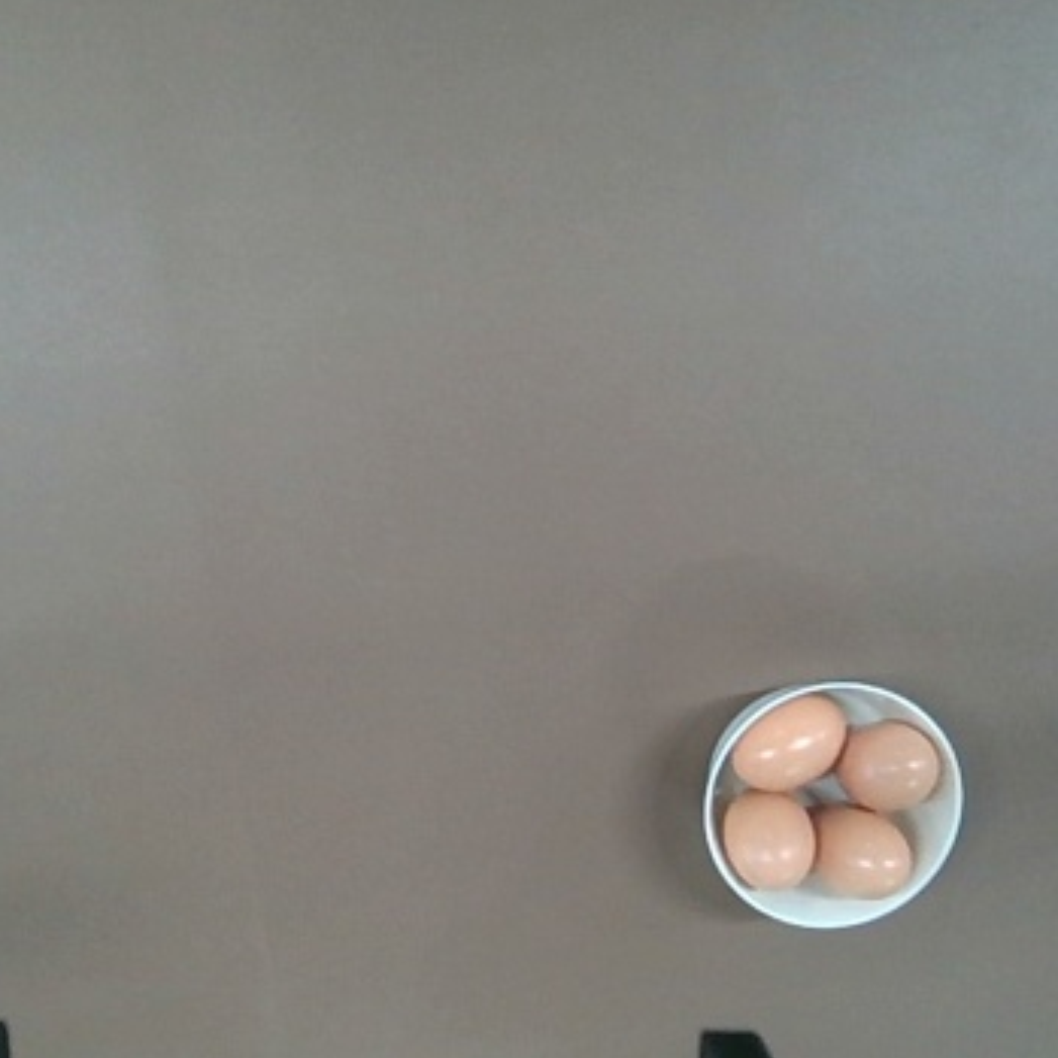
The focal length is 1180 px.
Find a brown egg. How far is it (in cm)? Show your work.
Position in the image: (792, 744)
Endpoints: (737, 775), (843, 717)
Size in the image = √((843 - 737)² + (775 - 717)²) = 121 px
Physical size ≈ 5.7 cm
Depth = focal length · physical size / size in the image = 1180 · 5.7 / 121 = 55.6 cm
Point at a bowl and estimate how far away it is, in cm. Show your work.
Position in the image: (929, 820)
Endpoints: (704, 804), (962, 804)
Size in the image = 962 - 704 = 258 px
Physical size ≈ 11.7 cm
Depth = focal length · physical size / size in the image = 1180 · 11.7 / 258 = 53.5 cm
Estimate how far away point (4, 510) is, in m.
0.560
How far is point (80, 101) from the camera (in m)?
0.524
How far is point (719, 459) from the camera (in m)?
0.551
